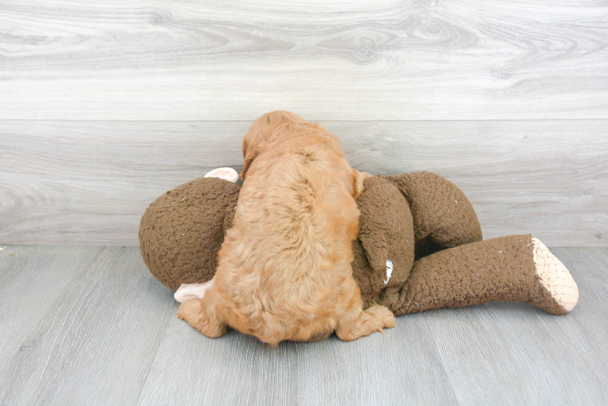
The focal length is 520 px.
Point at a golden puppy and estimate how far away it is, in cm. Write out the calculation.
Location: (289, 242)
Edge pixels: (276, 344), (300, 117)
Apparent size = sqrt((300 - 276)^2 + (344 - 117)^2) = 228 px
True size ≈ 27.1 cm
Distance = focal length * true size / apparent size = 520 * 27.1 / 228 = 61.8 cm
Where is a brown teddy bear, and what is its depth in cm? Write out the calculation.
Location: (387, 245)
Edge pixels: (142, 224), (567, 270)
Apparent size = sqrt((567 - 142)^2 + (270 - 224)^2) = 427 px
True size ≈ 57.8 cm
Distance = focal length * true size / apparent size = 520 * 57.8 / 427 = 70.4 cm
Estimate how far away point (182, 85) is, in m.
0.79
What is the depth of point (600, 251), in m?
0.88
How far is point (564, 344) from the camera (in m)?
0.66
